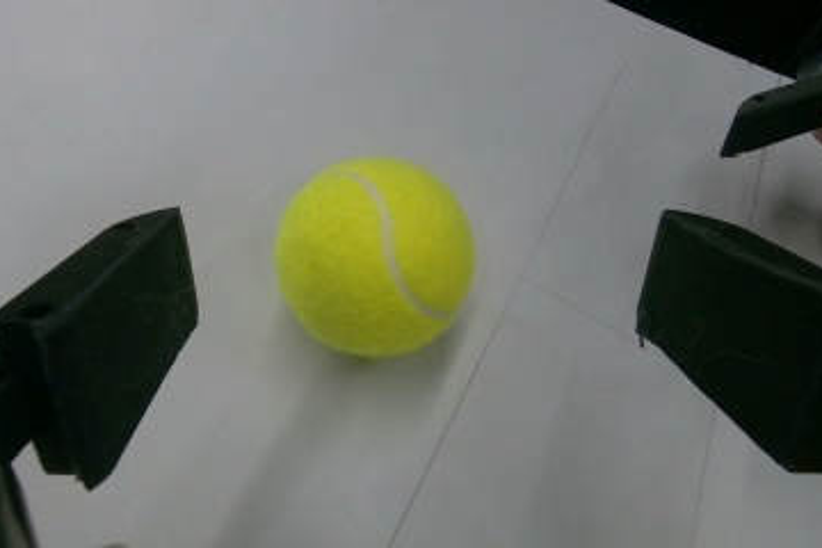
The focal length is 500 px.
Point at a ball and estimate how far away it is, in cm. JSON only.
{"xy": [377, 259], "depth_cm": 13.9}
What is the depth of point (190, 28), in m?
0.264
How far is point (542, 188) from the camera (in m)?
0.247
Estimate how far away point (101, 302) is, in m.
0.068
